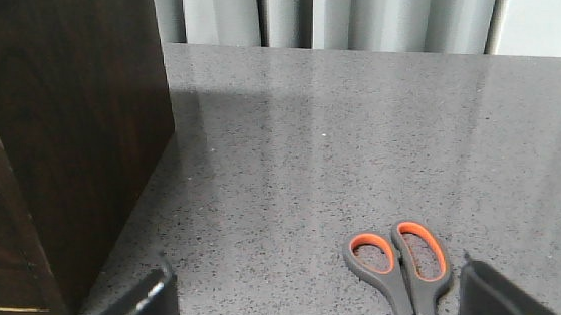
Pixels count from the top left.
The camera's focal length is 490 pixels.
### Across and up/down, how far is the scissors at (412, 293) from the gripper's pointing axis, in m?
0.07 to the right and 0.13 down

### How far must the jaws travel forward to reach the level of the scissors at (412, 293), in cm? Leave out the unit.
19

